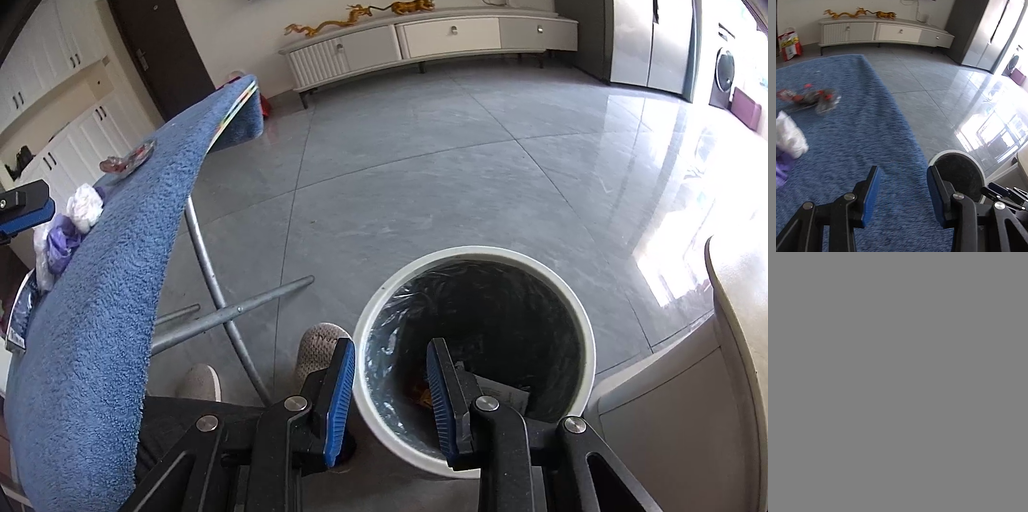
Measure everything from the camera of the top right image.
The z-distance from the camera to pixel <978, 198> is 43.8 cm.
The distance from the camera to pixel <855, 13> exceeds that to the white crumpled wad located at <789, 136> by 106.0 cm.
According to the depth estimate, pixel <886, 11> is 138.9 cm from the camera.
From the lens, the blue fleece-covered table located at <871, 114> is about 25.0 cm away.
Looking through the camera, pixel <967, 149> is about 85.8 cm away.
